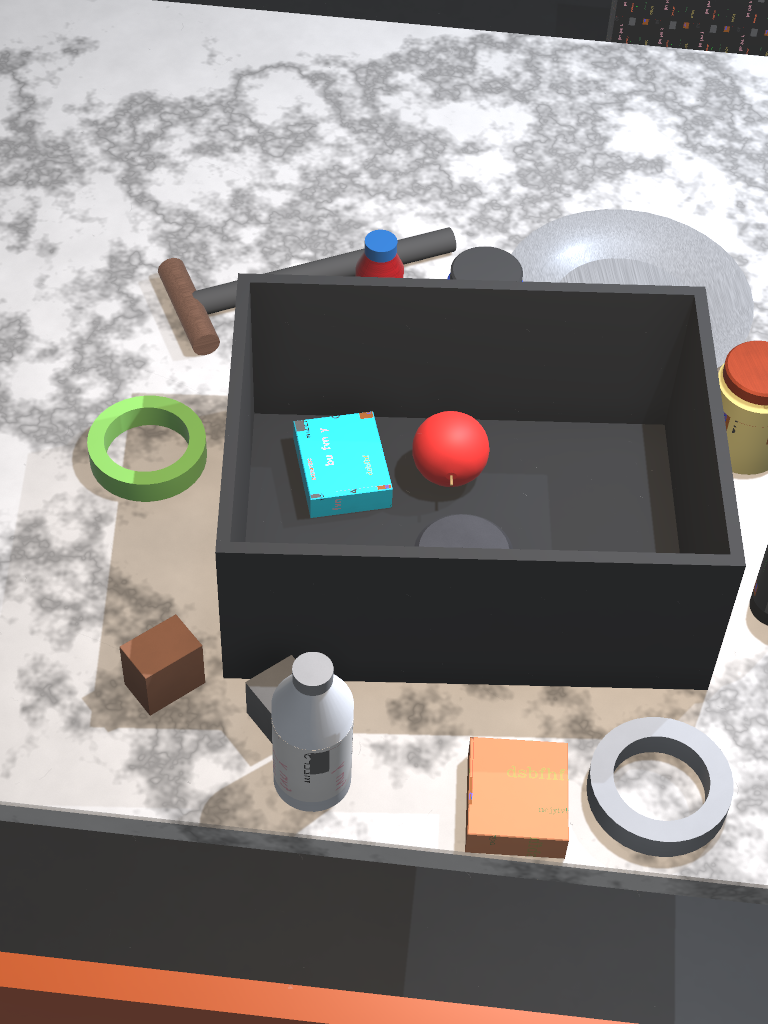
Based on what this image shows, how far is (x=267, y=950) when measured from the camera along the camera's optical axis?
2.231m

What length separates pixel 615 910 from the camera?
227.9cm

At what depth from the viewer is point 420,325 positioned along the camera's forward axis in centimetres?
159.5

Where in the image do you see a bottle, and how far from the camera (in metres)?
[312, 735], 1.347 metres

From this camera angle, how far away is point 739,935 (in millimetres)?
2264

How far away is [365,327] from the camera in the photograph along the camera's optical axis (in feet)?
5.240

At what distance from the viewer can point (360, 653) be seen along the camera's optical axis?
1477mm

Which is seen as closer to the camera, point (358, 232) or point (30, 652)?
point (30, 652)

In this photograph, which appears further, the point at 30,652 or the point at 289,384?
the point at 289,384

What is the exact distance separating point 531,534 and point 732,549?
255 mm

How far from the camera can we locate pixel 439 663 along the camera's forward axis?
58.56 inches

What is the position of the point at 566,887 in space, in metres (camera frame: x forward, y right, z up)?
(2.297, 0.229, -0.471)

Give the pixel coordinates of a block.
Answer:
(162, 664)

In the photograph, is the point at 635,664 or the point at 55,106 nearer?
the point at 635,664

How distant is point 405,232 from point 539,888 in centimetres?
89.2

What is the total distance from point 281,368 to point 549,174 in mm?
441

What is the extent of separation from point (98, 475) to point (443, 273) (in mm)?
419

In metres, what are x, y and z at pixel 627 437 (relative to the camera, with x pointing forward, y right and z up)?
(1.682, 0.224, 0.068)

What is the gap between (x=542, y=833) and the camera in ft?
4.569
